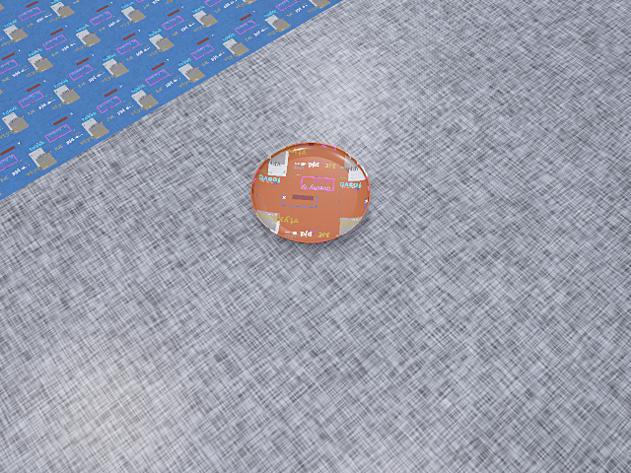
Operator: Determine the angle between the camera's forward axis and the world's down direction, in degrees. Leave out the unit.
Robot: 29
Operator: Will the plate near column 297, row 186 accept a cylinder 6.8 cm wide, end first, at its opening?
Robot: yes
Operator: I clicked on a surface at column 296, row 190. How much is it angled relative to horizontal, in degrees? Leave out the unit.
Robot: 0
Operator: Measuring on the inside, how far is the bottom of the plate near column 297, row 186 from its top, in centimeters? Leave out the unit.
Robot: 1.0
